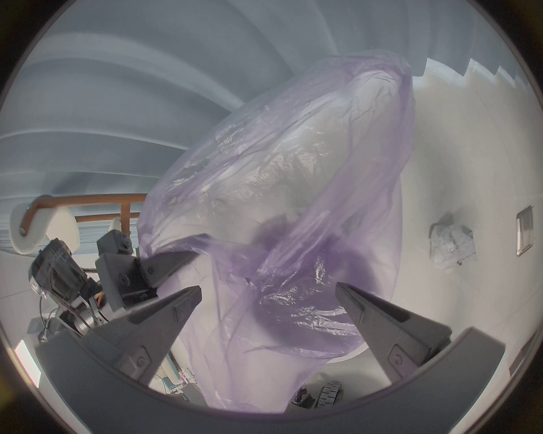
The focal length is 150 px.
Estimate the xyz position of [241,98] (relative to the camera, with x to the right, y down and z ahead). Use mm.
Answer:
(-59, -240, 238)

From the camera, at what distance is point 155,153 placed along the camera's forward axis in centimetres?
36.0

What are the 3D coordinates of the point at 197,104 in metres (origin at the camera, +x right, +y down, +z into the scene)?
(-0.181, -0.279, 0.279)

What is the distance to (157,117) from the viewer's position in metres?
0.24

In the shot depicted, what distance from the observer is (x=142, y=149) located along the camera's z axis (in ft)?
1.05

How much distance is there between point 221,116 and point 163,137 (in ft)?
0.54

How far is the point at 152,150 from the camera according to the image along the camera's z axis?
34.7 cm

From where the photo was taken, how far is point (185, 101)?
0.838 ft

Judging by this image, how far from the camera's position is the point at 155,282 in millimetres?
93

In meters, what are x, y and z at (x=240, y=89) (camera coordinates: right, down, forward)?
(-0.059, -0.251, 0.224)

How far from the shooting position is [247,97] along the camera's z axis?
246 mm

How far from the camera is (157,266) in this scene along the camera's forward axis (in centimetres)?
10.5

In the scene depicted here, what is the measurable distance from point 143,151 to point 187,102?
21.2 centimetres

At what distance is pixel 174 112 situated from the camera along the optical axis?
10.05 inches
